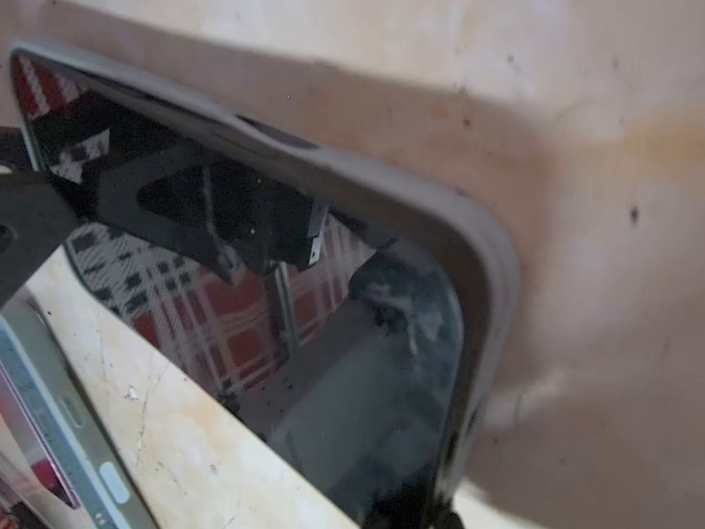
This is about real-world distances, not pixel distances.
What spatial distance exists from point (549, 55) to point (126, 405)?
8.56 inches

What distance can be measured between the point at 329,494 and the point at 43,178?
0.108 m

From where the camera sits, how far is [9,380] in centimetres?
29.5

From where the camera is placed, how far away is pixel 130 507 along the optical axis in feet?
0.807

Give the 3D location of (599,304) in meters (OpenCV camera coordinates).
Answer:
(0.038, 0.006, 0.065)

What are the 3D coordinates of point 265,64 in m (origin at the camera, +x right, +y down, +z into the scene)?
(-0.016, -0.036, 0.092)

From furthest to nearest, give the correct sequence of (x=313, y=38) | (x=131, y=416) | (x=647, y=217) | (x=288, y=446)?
(x=131, y=416), (x=288, y=446), (x=313, y=38), (x=647, y=217)

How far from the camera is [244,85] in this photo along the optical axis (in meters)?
0.098

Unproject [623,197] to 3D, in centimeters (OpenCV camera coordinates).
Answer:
(3.7, -0.9, 5.8)

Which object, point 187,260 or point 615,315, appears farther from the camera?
point 187,260

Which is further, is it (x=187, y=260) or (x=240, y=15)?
(x=187, y=260)

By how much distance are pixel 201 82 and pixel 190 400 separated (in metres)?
0.110

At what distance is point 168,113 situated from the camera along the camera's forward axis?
9.8 centimetres

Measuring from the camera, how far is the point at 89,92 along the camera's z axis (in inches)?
4.48

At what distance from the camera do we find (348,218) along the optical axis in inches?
2.88

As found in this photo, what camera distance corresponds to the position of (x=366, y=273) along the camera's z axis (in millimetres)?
75

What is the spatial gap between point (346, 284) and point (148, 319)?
0.080m

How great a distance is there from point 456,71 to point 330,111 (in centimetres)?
2.6

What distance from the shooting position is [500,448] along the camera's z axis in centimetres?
8.7

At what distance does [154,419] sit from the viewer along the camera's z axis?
200mm

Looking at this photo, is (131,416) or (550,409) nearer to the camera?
(550,409)

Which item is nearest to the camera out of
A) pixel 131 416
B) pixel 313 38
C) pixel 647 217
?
pixel 647 217

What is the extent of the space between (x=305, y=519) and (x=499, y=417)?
0.303 feet
